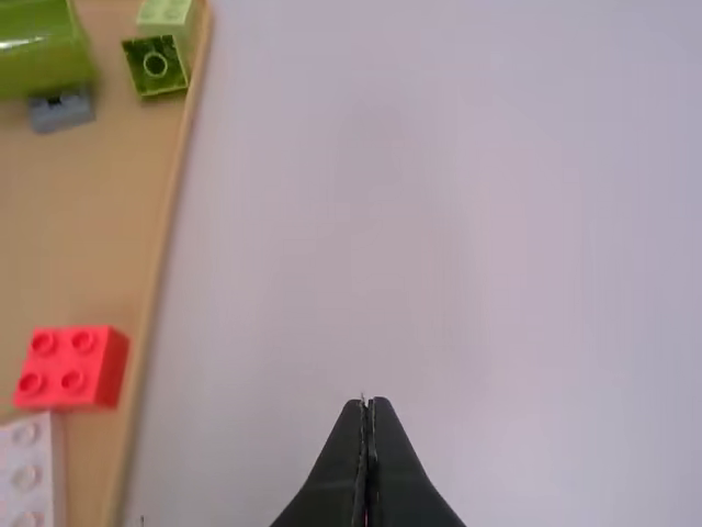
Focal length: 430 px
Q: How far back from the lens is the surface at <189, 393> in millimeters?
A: 189
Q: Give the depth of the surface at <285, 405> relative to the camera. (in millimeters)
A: 188
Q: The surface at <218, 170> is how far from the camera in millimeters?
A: 246
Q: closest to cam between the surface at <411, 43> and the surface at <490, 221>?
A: surface at <490, 221>
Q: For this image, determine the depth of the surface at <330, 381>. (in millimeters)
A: 192
